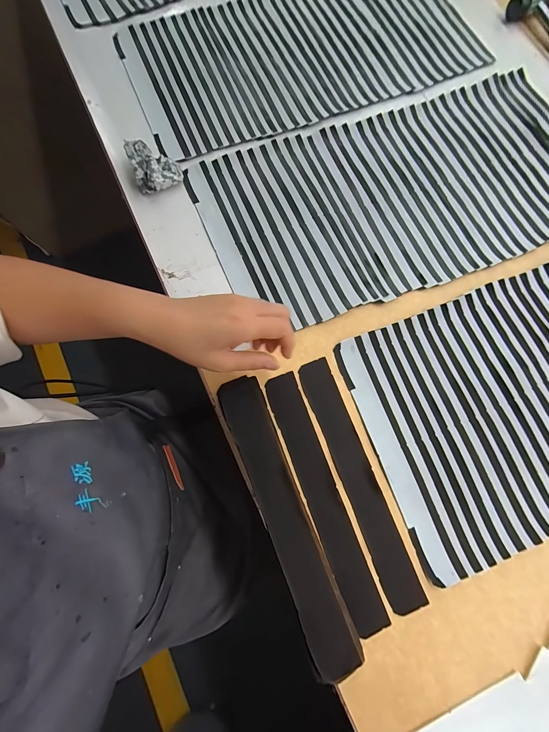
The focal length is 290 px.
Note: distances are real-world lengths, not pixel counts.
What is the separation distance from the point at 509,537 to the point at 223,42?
709 mm

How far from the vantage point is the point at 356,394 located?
1.059 ft

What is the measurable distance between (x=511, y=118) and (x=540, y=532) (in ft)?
1.75

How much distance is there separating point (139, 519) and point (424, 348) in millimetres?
351

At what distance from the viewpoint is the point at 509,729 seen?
24.6 cm

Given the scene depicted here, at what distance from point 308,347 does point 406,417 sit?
0.13m

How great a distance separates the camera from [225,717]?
808 millimetres

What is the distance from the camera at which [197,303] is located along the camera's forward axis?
25.6 cm

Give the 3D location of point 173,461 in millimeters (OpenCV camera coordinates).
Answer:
(-148, 140, 418)

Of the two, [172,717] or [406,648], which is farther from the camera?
[172,717]

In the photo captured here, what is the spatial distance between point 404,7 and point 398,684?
865 mm

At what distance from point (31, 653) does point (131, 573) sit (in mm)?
83

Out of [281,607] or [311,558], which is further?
[281,607]

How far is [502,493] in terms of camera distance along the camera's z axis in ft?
0.99

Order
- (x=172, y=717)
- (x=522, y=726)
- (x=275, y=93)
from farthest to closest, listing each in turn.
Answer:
(x=172, y=717), (x=275, y=93), (x=522, y=726)

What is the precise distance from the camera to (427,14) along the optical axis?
438 millimetres

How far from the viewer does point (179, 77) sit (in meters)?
0.60

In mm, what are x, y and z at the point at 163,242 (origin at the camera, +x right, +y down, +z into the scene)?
(-136, -151, 350)

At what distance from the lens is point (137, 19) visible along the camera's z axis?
0.42 meters

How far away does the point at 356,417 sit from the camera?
1.041 feet

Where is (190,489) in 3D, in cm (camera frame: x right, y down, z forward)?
(-12.6, 18.4, 42.6)

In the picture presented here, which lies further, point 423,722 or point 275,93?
point 275,93

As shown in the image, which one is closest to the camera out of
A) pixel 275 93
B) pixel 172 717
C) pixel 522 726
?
pixel 522 726
